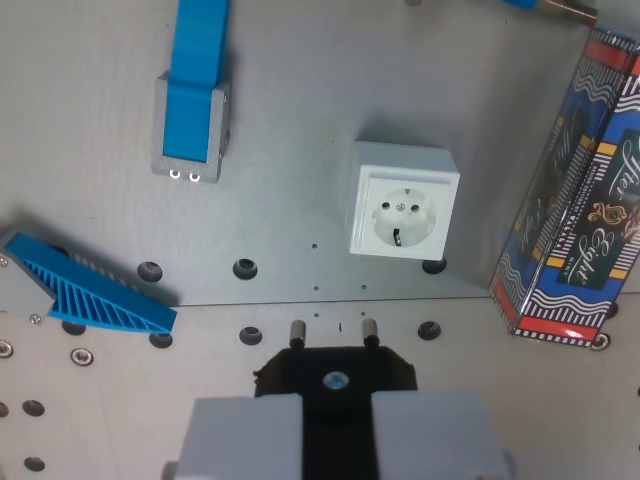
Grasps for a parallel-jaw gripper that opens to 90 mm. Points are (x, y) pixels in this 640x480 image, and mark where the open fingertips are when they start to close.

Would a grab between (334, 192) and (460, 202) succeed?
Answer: Yes

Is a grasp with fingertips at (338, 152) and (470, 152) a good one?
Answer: Yes

